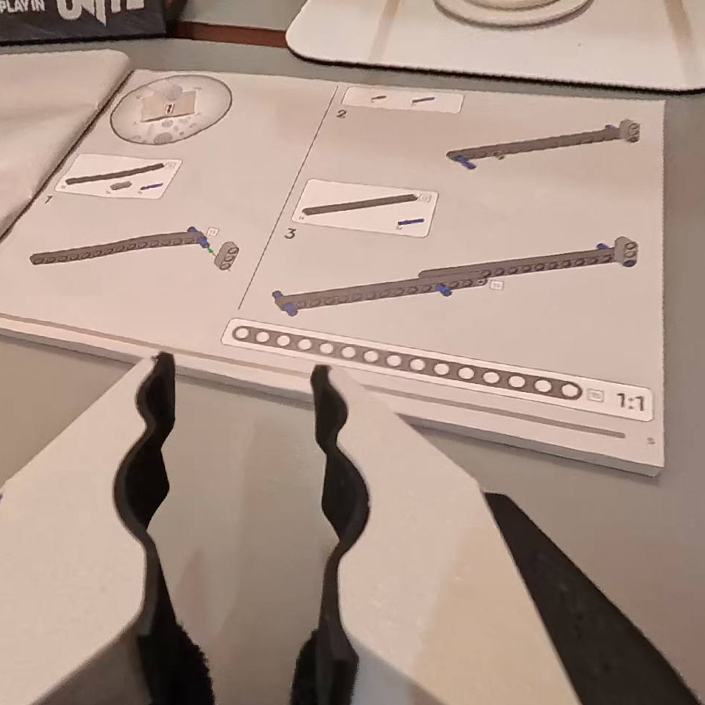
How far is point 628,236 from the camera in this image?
260 mm

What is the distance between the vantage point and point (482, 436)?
0.659ft

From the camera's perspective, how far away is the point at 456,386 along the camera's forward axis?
0.210 m

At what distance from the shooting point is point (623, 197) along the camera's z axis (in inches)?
10.82

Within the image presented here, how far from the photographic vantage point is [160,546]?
17.0cm

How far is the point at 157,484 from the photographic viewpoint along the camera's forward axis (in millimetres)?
105

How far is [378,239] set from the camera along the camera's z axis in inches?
10.11

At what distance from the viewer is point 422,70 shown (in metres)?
0.350

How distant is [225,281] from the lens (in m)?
0.240
